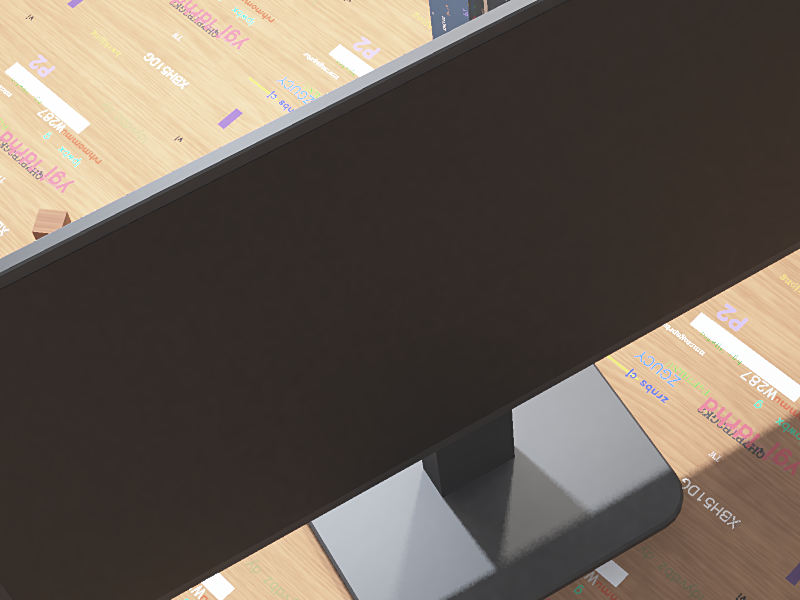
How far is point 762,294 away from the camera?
1.24 meters

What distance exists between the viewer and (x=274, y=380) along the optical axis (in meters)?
0.92

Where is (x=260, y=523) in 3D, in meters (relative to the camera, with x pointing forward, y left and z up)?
(1.033, 0.080, -0.128)

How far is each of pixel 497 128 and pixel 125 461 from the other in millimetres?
251

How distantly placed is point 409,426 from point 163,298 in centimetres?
26.4

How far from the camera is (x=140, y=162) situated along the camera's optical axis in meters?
1.33

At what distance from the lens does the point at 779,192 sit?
1058mm

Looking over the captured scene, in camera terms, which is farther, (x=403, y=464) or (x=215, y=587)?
(x=215, y=587)

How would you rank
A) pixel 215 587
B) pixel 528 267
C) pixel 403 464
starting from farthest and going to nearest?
1. pixel 215 587
2. pixel 403 464
3. pixel 528 267

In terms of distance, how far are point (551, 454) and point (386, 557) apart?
0.419 ft

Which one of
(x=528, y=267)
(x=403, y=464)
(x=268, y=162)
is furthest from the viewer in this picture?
(x=403, y=464)

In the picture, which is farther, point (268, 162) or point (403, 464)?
point (403, 464)

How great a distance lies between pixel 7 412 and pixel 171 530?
19.1 cm

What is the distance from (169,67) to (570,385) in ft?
1.36

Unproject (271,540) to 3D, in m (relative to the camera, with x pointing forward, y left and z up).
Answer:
(1.058, 0.076, -0.142)

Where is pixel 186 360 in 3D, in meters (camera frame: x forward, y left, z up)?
(0.860, 0.102, -0.029)

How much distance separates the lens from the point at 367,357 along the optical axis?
95.0 centimetres

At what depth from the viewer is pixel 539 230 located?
3.094ft

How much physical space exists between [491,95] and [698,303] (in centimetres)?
34.1

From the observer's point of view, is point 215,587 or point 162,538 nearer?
point 162,538

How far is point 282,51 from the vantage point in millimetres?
1379

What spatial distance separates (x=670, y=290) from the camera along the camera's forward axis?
1.08 m

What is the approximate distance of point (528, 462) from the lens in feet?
3.85
